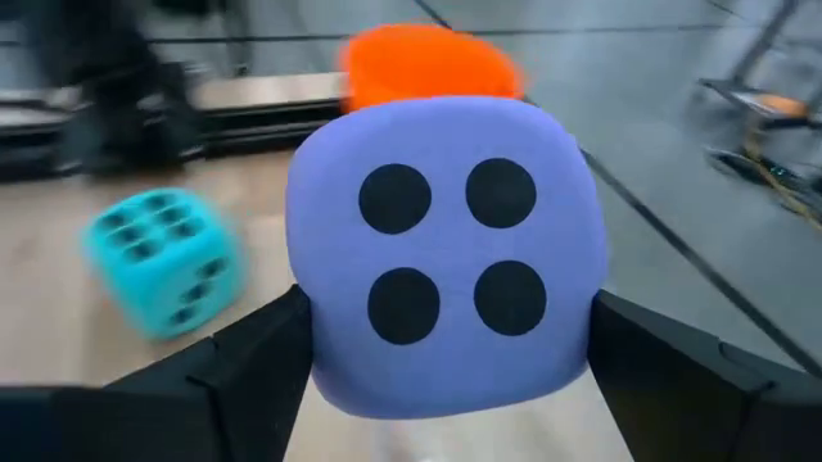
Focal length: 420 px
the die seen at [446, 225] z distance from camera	10 cm.
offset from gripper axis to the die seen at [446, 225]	0 cm left; 2 cm up.
